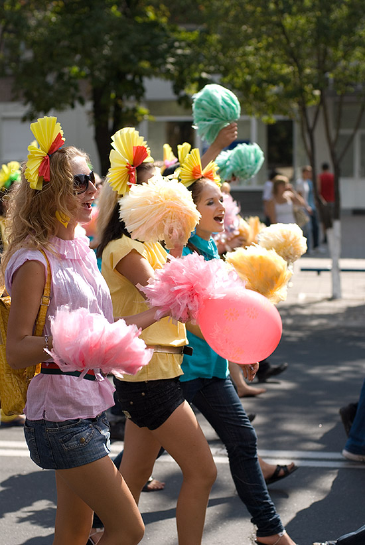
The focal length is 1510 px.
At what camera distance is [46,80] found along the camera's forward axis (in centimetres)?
2480

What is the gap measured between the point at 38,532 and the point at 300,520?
4.68ft

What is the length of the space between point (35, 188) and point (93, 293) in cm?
44

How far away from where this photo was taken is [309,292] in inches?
949

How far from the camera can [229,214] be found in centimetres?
1089

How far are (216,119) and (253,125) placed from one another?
142 feet

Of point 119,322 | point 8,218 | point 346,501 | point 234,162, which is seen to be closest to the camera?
point 119,322

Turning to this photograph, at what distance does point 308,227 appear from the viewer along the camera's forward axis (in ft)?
106

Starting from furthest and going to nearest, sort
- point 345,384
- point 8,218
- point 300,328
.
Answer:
point 300,328 → point 345,384 → point 8,218

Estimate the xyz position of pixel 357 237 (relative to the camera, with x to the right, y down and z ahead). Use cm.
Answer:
(448, -88, 3881)

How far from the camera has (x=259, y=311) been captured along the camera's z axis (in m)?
5.88

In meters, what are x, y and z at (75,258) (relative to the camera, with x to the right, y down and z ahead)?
(-0.39, -0.05, 5.53)

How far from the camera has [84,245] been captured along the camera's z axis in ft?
18.7

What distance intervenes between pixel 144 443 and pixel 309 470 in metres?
3.03

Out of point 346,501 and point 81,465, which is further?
point 346,501

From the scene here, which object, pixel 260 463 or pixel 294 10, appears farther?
pixel 294 10

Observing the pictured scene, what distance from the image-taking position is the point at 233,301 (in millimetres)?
5805

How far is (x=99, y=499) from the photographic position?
16.9 feet

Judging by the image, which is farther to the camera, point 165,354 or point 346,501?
point 346,501

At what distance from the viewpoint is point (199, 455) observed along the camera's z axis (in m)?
6.23

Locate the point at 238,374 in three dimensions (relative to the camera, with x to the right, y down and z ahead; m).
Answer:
(0.45, 0.81, 12.15)

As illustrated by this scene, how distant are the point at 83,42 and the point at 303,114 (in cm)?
351

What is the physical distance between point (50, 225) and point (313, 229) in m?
28.8
